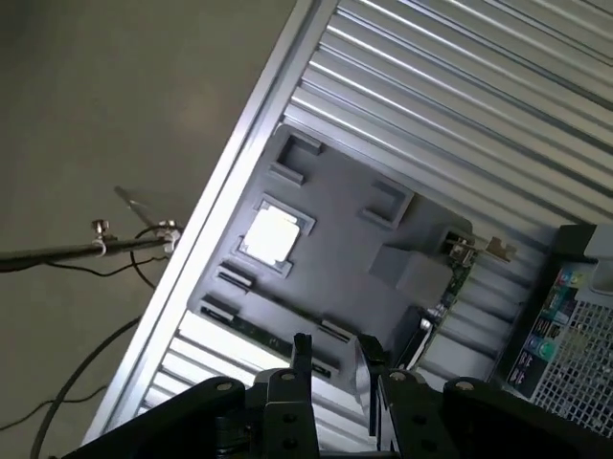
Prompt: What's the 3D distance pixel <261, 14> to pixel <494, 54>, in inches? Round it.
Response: 41 in

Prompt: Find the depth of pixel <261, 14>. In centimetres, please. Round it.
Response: 122 cm

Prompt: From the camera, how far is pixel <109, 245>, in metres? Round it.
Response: 0.56 m

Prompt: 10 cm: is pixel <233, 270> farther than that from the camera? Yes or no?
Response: Yes

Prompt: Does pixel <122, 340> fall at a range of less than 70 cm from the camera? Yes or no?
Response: No

